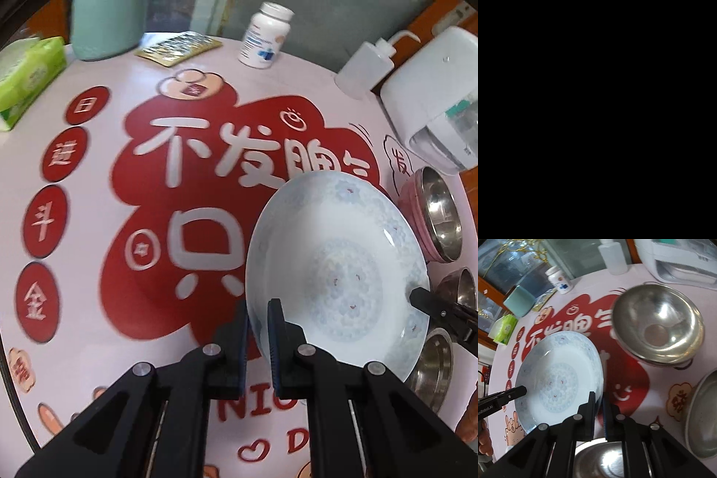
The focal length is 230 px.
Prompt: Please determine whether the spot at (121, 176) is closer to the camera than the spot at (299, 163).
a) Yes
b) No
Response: a

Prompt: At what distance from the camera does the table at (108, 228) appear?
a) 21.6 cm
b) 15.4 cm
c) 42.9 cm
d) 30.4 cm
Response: b

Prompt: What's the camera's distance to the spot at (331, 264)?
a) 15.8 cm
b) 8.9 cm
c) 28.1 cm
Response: a

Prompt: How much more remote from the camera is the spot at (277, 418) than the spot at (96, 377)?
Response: 2.4 cm

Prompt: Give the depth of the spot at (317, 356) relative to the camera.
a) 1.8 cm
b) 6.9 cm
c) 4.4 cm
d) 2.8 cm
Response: b

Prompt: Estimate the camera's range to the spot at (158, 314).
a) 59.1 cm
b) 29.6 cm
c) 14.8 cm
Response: c

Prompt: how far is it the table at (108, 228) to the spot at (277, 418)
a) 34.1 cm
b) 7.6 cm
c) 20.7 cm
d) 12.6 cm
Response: c

